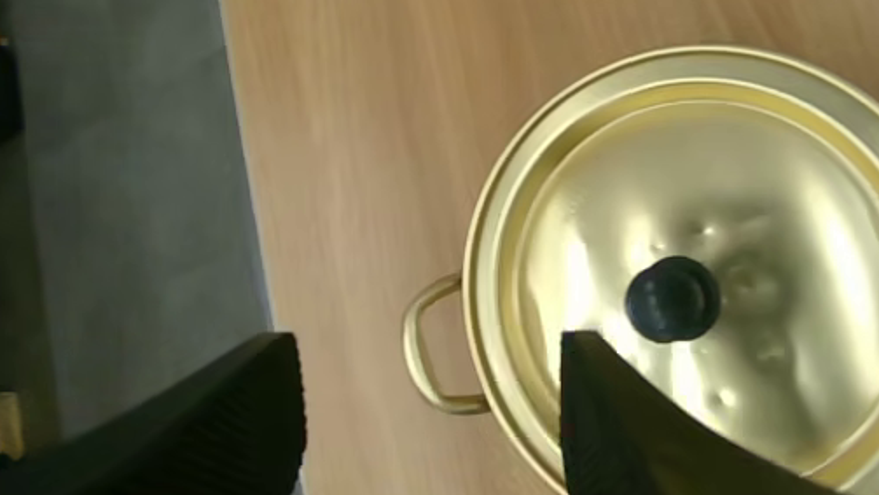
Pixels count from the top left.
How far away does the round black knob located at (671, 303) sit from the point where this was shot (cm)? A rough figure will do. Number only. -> 21
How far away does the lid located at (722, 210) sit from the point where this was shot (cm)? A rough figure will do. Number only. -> 24
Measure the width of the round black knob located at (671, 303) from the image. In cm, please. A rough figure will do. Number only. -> 3
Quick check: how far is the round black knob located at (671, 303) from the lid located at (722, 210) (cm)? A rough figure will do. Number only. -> 5
